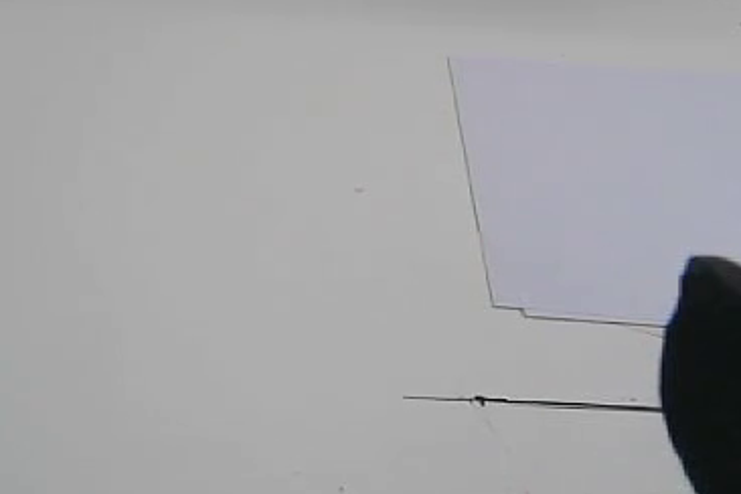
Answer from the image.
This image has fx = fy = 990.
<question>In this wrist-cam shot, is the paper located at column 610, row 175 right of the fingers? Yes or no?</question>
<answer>yes</answer>
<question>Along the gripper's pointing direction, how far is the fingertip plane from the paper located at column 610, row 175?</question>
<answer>34.5 centimeters</answer>
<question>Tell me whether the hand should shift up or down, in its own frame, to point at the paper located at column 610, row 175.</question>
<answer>down</answer>
